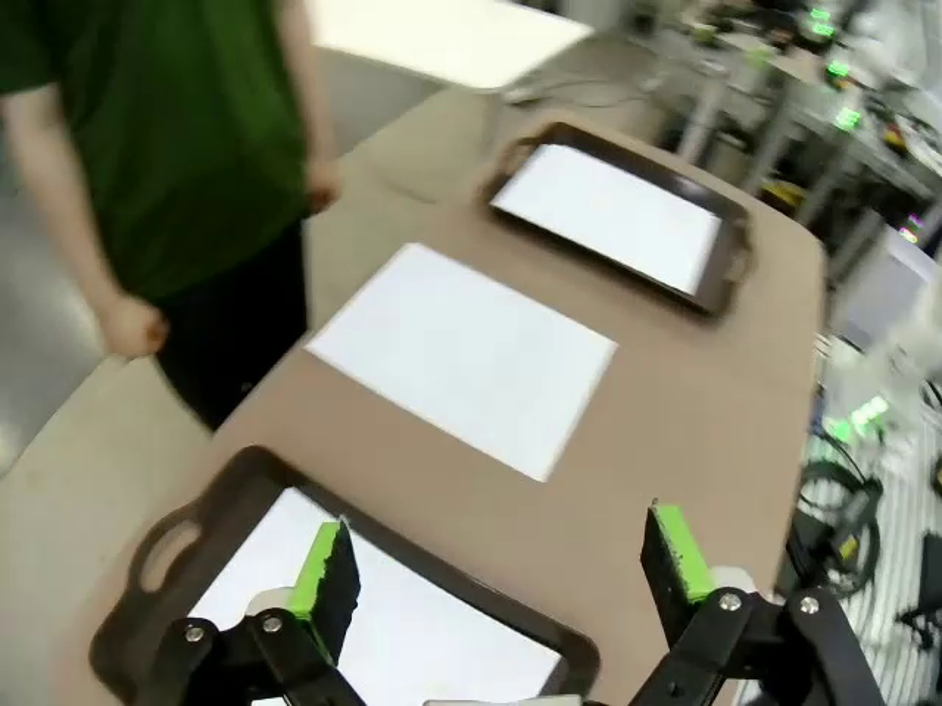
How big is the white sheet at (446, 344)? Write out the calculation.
Actual size ≈ 29.7 cm
Endpoints: (355, 296), (580, 414)
Apparent size = sqrt((580 - 355)^2 + (414 - 296)^2) = 254 px
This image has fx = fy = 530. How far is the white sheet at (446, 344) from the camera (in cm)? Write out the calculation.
Distance from the camera = focal length * actual size / apparent size = 530 * 29.7 / 254 = 62.0 cm
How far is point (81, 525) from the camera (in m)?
1.149
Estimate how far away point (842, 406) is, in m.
0.777
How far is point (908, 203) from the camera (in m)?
1.854
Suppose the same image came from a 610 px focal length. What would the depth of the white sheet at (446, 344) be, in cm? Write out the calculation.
Distance from the camera = focal length * actual size / apparent size = 610 * 29.7 / 254 = 71.3 cm
